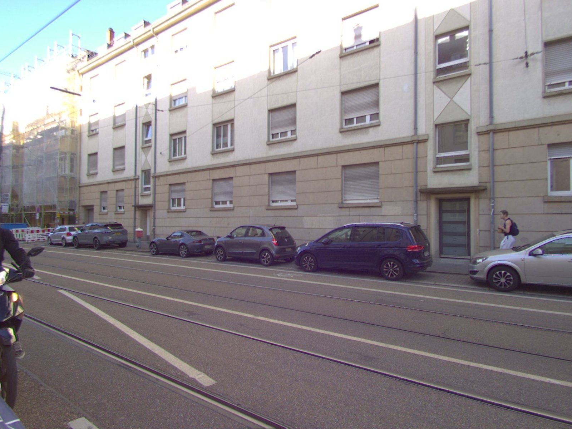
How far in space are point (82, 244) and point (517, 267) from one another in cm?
2235

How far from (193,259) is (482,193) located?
1183cm

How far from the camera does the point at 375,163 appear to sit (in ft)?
49.8

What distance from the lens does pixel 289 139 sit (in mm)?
17407

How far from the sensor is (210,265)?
1342cm

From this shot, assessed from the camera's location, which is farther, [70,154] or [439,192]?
[70,154]

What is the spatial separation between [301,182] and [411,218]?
17.4ft

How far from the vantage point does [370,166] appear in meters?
15.3

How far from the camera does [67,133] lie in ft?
99.2

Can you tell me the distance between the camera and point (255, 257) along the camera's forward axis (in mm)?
13632

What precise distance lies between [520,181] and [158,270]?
12.1 m

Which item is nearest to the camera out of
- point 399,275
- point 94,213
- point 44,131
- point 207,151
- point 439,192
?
point 399,275

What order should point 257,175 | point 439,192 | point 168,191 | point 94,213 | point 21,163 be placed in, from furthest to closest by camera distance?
point 21,163
point 94,213
point 168,191
point 257,175
point 439,192

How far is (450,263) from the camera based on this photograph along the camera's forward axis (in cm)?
1323

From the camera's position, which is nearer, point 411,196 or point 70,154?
point 411,196

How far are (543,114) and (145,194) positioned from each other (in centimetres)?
2235

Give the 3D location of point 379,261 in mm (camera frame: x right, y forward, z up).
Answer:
(2759, 10722, -1340)

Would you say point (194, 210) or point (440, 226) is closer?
point (440, 226)

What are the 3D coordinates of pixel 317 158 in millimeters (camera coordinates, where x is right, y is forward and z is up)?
(1420, 16519, 2495)

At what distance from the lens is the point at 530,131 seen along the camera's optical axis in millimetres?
11990

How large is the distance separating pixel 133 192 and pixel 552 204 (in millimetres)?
23716

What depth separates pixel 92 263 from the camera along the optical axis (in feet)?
43.6

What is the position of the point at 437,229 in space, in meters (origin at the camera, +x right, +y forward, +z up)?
(5.68, 13.72, -0.55)
